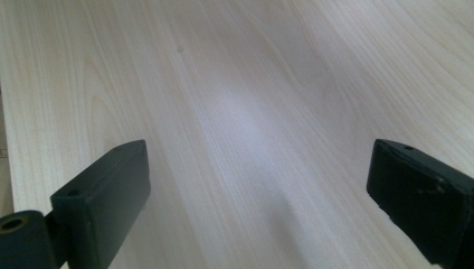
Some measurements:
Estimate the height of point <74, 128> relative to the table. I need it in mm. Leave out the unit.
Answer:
0
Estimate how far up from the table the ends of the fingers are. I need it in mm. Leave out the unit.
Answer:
66
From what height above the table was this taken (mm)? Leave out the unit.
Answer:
173
